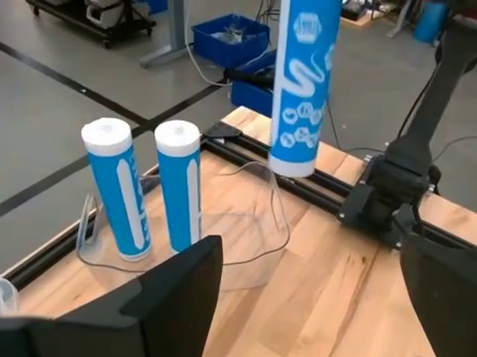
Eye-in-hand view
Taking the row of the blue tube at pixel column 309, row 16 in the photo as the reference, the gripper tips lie below it.
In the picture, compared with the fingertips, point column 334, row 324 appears lower.
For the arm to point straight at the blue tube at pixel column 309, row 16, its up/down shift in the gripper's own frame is 92 millimetres up.
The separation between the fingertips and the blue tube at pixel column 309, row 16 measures 202 millimetres.
